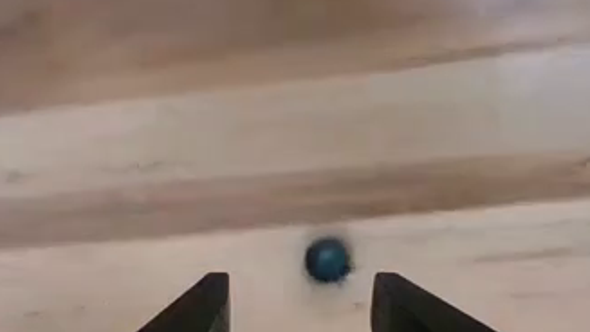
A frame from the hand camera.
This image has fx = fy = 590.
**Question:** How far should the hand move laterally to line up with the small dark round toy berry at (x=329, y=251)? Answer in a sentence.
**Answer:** I'd say 0.4 in to the right.

